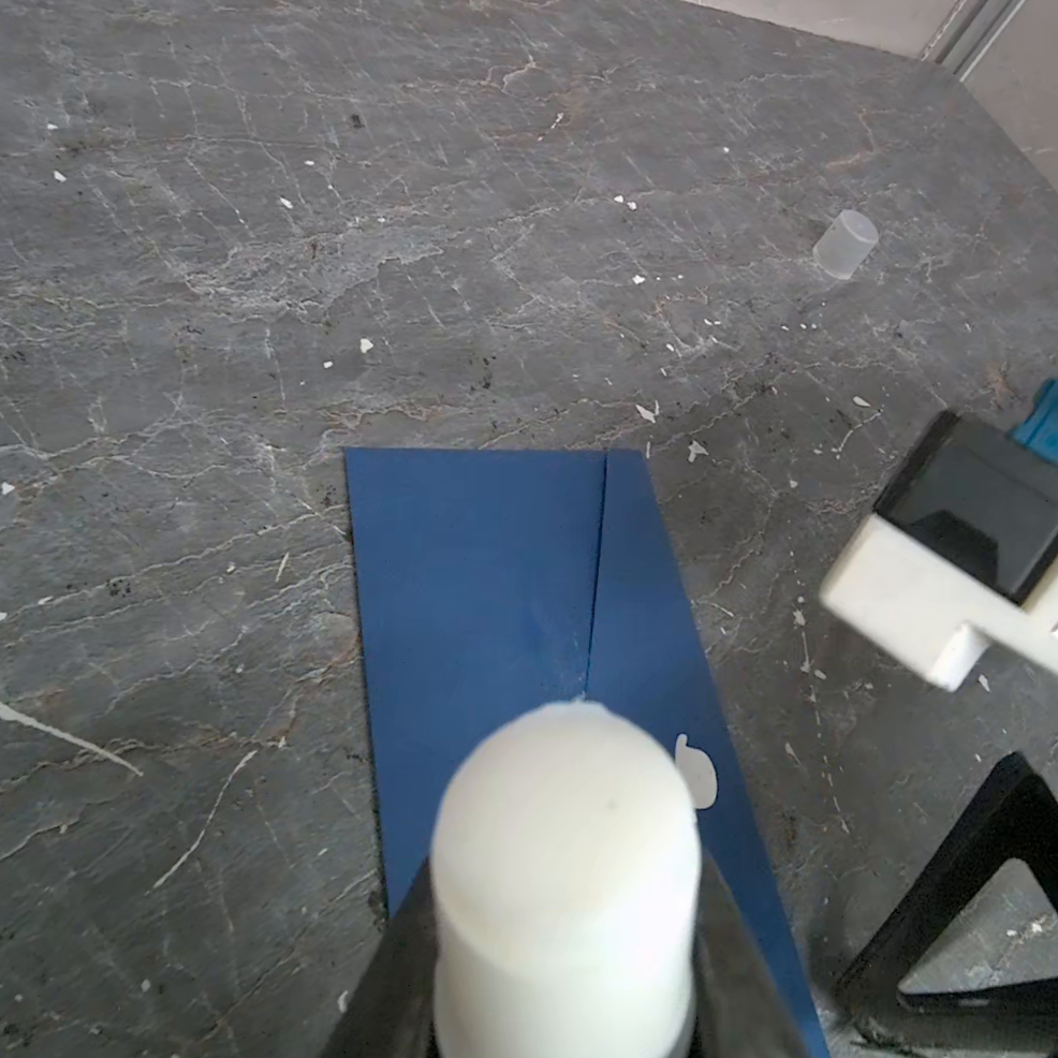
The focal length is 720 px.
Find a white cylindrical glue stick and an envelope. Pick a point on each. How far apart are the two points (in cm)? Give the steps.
White cylindrical glue stick: pixel (566, 829), depth ≈ 6.1 cm
Envelope: pixel (523, 601), depth ≈ 22.8 cm
Offset in the image plane ≈ 1.5 cm
Depth offset = 22.8 − 6.1 = 16.7 cm
Distance = √(offset in the image plane² + depth offset²) = √(1.5² + 16.7²) = 16.8 cm
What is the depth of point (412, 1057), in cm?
6.7
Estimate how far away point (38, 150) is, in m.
0.249
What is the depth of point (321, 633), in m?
0.202
